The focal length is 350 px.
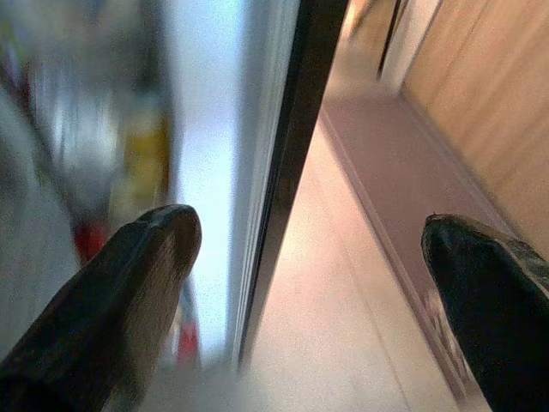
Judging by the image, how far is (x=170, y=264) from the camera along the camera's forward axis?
3.13 inches

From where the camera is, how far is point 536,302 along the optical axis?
0.204ft

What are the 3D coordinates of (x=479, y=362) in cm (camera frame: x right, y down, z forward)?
(4.5, 3.5, 7.6)

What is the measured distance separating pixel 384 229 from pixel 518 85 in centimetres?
51.8

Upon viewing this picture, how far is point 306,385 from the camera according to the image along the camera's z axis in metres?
0.75

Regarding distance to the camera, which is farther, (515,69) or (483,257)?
(515,69)

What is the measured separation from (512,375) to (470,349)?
0.01 metres

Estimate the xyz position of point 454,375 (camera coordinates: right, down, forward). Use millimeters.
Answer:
(422, 405, 810)

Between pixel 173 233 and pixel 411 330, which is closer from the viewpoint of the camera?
pixel 173 233

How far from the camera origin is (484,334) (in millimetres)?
74

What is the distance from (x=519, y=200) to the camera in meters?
0.98

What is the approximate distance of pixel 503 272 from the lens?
0.07 m

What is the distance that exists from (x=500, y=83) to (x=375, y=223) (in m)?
0.52

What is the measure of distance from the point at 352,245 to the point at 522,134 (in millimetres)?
548

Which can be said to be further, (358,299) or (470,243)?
(358,299)

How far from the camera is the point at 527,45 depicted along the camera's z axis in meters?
0.87

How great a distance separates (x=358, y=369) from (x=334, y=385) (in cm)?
6.6

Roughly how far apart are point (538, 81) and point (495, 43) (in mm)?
172

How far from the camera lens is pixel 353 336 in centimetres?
82.0

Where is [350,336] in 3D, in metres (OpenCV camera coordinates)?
(0.180, 0.316, 0.820)

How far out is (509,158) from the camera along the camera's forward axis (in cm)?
98.3
